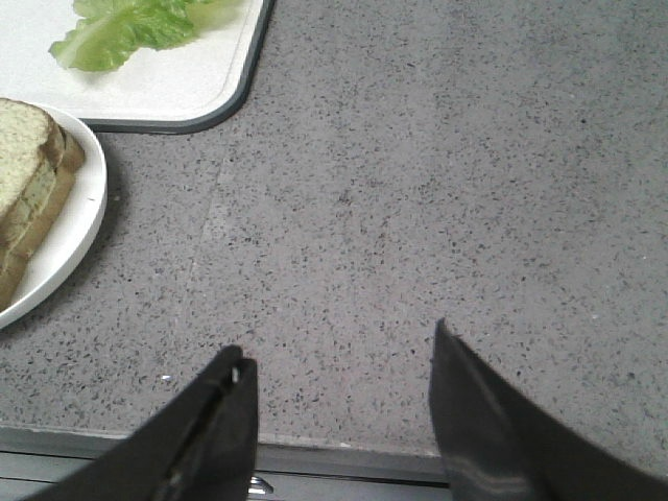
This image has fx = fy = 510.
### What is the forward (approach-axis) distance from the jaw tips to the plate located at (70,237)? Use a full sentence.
For the fingertips to be even with the plate located at (70,237), the arm must advance 7.5 in.

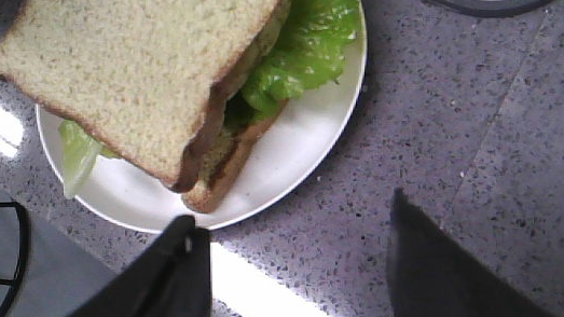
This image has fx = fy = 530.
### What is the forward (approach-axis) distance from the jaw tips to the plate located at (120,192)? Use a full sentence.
For the fingertips to be even with the plate located at (120,192), the arm must advance 5.8 in.

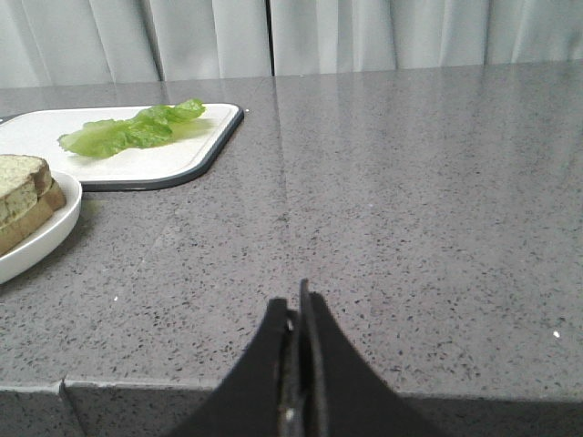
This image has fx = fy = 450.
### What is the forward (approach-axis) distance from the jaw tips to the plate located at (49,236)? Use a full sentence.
For the fingertips to be even with the plate located at (49,236), the arm must advance 6.4 in.

